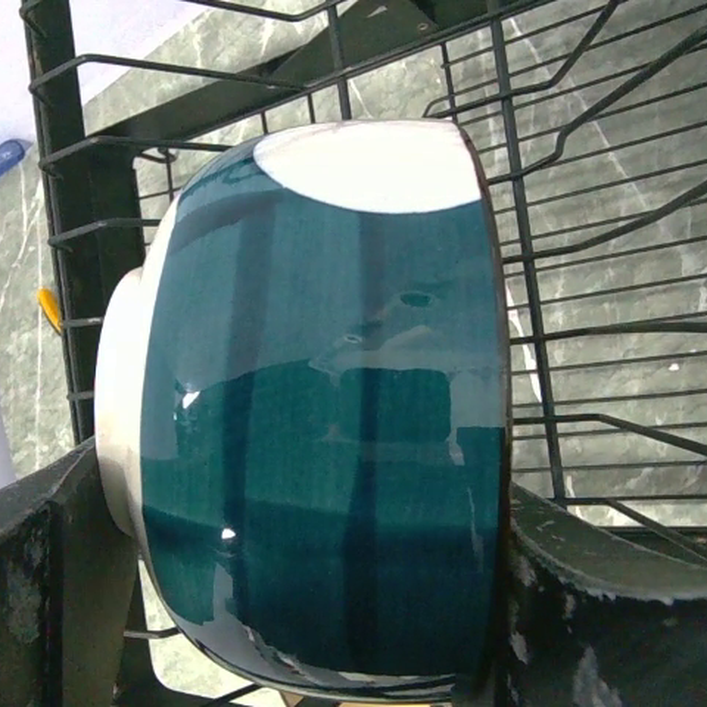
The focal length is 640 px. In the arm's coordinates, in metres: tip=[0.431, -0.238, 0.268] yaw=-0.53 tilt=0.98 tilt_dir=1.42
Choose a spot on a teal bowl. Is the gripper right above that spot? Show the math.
Teal bowl: pixel (301, 368)
Where the gripper would land: (289, 432)
Gap right in the picture ~ 0.033 m
Gap up in the picture ~ 0.016 m
Picture right, in the arm's axes = (cos(yaw), sin(yaw)) = (cos(-0.53), sin(-0.53)) = (0.863, -0.506)
Picture up, in the arm's axes = (-sin(yaw), cos(yaw)) = (0.506, 0.863)
Move = gap right * picture right + gap up * picture up = 0.033 * (0.863, -0.506) + 0.016 * (0.506, 0.863) = (0.037, -0.003) m
Goal = tip + move = (0.431, -0.238) + (0.037, -0.003) = (0.468, -0.241) m
Distance to move = sqrt(0.037**2 + (-0.003)**2) = 0.037 m
Lined up (within 0.02 m)? 0.037 >= 0.02, so no
